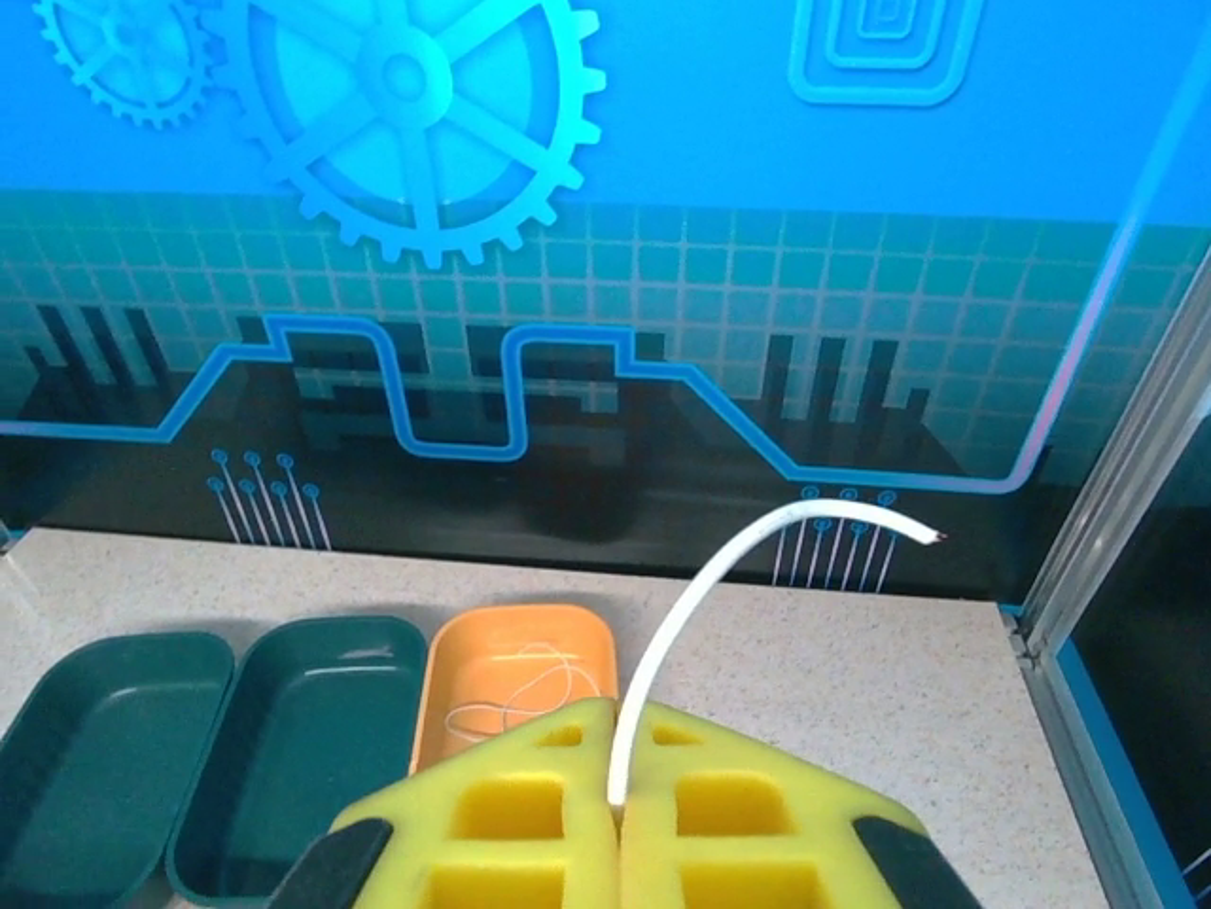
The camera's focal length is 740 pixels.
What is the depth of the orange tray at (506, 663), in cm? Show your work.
Actual size ≈ 17.2 cm
Edge pixels: (422, 699), (608, 628)
Apparent size = sqrt((608 - 422)^2 + (699 - 628)^2) = 199 px
Distance = focal length * actual size / apparent size = 740 * 17.2 / 199 = 64.0 cm
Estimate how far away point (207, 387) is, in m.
0.722
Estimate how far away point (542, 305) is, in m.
0.630
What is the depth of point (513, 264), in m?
0.610
